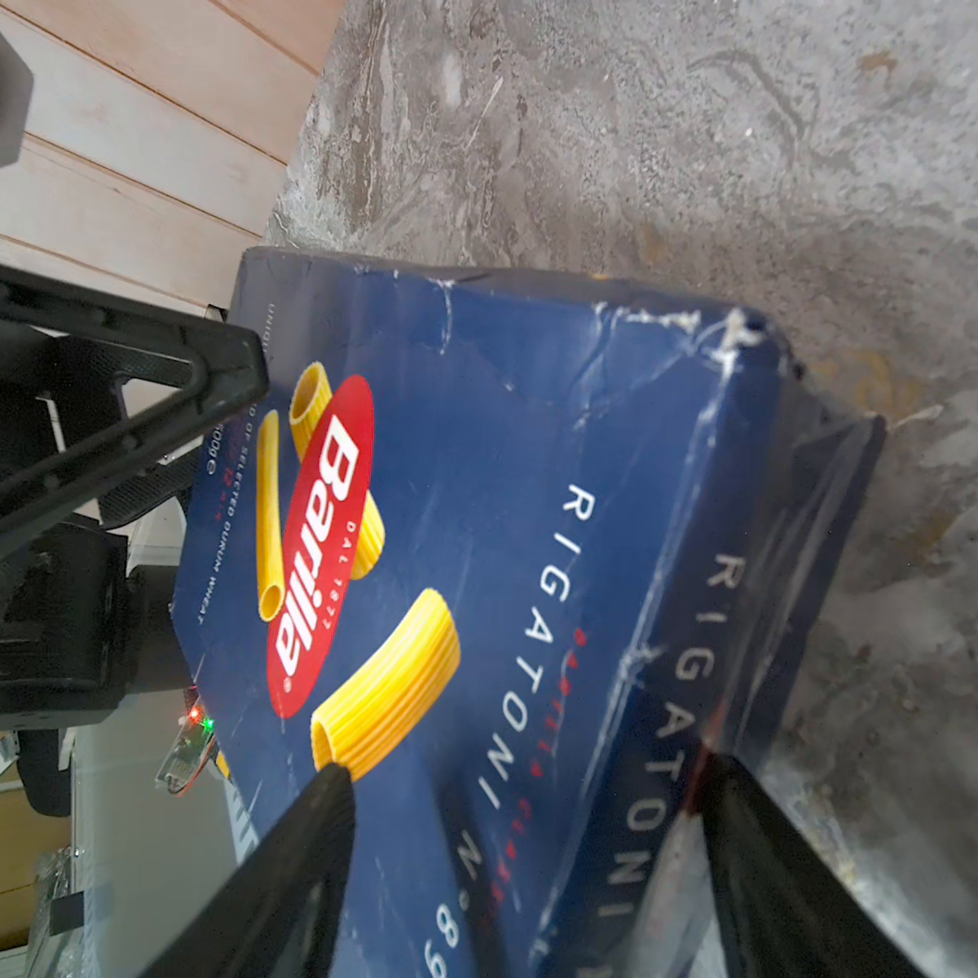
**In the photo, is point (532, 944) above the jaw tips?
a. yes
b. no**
b.

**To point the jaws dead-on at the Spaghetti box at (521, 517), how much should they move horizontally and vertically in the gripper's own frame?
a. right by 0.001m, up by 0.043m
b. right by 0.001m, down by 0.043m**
a.

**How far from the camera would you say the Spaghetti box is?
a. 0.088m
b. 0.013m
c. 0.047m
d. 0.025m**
a.

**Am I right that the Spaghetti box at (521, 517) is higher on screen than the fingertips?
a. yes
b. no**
a.

